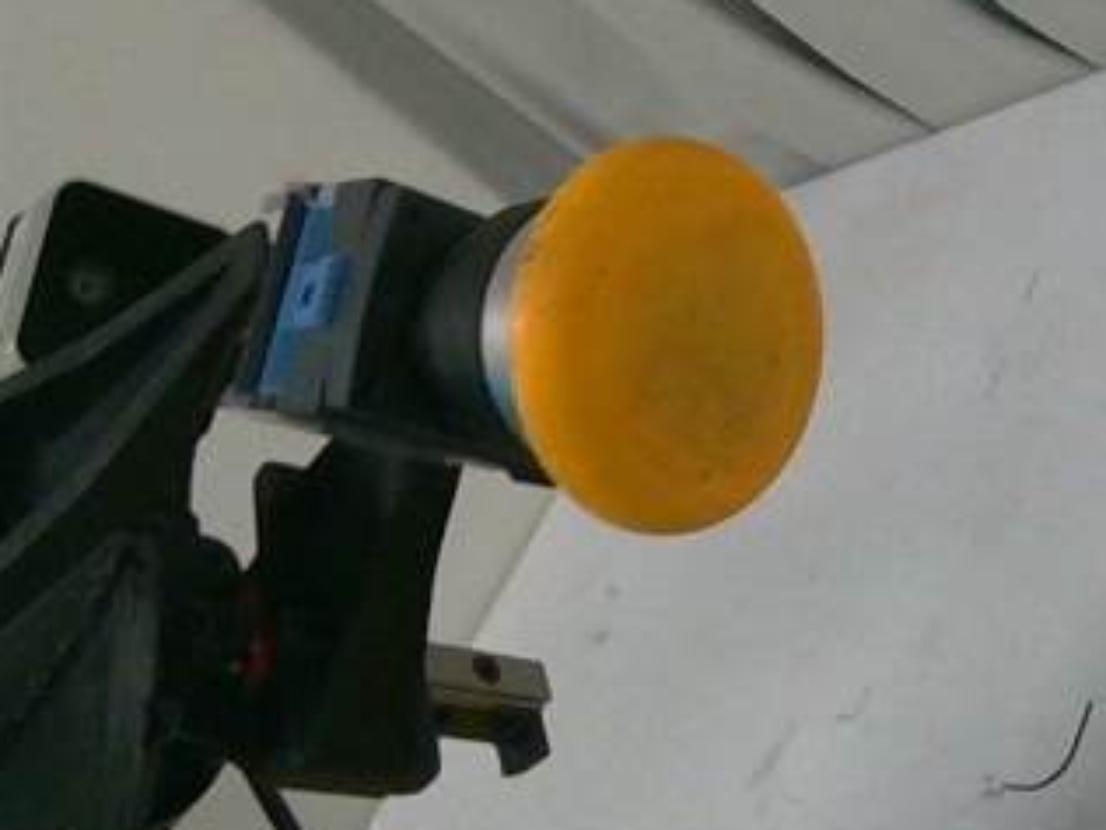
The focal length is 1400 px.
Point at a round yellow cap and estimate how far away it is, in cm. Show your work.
Position in the image: (663, 295)
Endpoints: (665, 138), (665, 530)
Span in the image = 530 - 138 = 392 px
Real span ≈ 3.6 cm
Depth = focal length * real span / span in the image = 1400 * 3.6 / 392 = 12.9 cm
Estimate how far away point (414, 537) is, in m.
0.22
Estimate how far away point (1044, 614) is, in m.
0.51
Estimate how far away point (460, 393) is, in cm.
15.5
